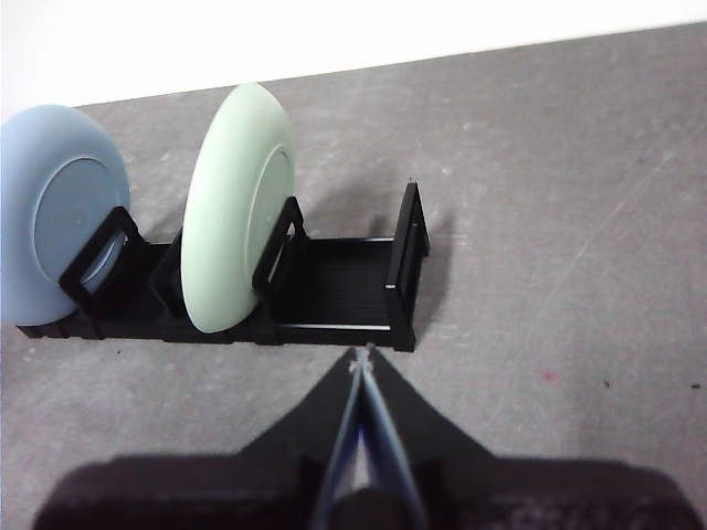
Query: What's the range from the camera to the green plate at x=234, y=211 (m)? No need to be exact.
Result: 0.32 m.
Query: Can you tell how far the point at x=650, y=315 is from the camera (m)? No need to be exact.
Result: The camera is 0.37 m from the point at x=650, y=315.
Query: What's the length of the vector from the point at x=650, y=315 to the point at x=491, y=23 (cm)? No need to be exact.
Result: About 50 cm, straight-line.
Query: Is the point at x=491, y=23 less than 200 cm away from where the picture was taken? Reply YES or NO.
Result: YES
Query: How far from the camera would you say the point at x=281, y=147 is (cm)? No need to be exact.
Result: Its depth is about 38 cm.
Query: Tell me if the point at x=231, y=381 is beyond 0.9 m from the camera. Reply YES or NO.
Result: NO
